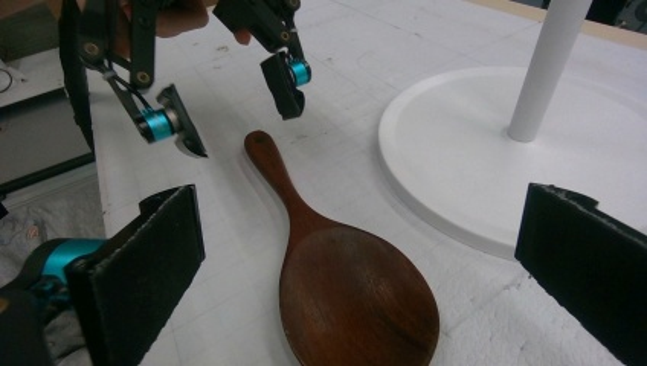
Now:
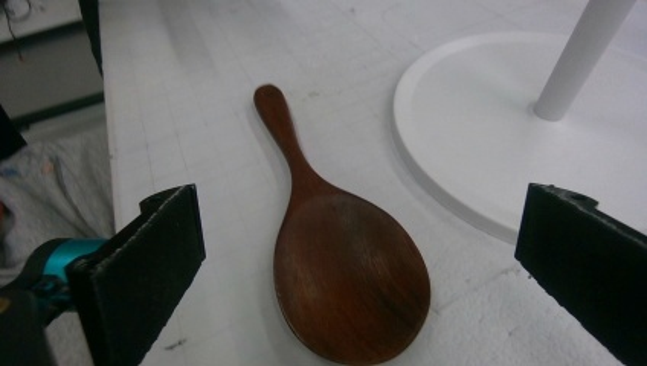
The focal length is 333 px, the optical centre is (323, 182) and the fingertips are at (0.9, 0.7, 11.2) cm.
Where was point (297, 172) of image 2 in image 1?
[294, 210]
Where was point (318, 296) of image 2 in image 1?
[327, 330]
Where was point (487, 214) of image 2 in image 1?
[481, 232]
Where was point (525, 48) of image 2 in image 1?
[491, 80]
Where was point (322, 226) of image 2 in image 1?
[324, 260]
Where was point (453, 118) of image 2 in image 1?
[436, 146]
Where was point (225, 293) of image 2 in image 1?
[231, 339]
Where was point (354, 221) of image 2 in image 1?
[355, 252]
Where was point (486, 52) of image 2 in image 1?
[456, 86]
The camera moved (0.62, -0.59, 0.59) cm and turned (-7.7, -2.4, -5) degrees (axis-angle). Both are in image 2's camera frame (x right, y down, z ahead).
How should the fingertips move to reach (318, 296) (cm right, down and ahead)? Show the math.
In image 1: (327, 330)
Lens distortion: small
Corrected for the turn = (327, 330) rotated by (7.7, 2.4, 5) degrees = (330, 280)
Disparity in y = 280 - 296 = -16 px
Pixels from centre = 280 - 182 = 98 px
Depth = (focal length × move down - pixels from centre × move ahead) / disparity = (333 × (-0.59) - 98 × 0.59) / (-16) = (-196.47 - 57.82) / (-16) = -254.29 / (-16) = 15.9 cm
Right of the camera = (x - centre x) × depth / focal length = (318 - 323) × 15.9 / 333 = -0.2 cm
Down from the camera = (y - centre y) × depth / focal length = (296 - 182) × 15.9 / 333 = 5.4 cm
Offset = (right, down, depth) - fingertips = (-0.2, 5.4, 15.9) - (0.9, 0.7, 11.2) = (-1.1, 4.7, 4.7) cm
Would the fingertips close on that exact spot? no
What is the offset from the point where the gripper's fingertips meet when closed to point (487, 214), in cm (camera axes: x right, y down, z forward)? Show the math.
In image 1: (481, 232)
Lens distortion: small
Corrected for the turn = (481, 232) rotated by (7.7, 2.4, 5) degrees = (493, 202)
Disparity in y = 202 - 214 = -12 px
Pixels from centre = 202 - 182 = 20 px
Depth = (focal length × move down - pixels from centre × move ahead) / disparity = (333 × (-0.59) - 20 × 0.59) / (-12) = (-196.47 - 11.8) / (-12) = -208.27 / (-12) = 17.4 cm
Right of the camera = (x - centre x) × depth / focal length = (487 - 323) × 17.4 / 333 = 8.6 cm
Down from the camera = (y - centre y) × depth / focal length = (214 - 182) × 17.4 / 333 = 1.7 cm
Offset = (right, down, depth) - fingertips = (8.6, 1.7, 17.4) - (0.9, 0.7, 11.2) = (7.7, 1.0, 6.2) cm
Would the fingertips close on that exact spot? no
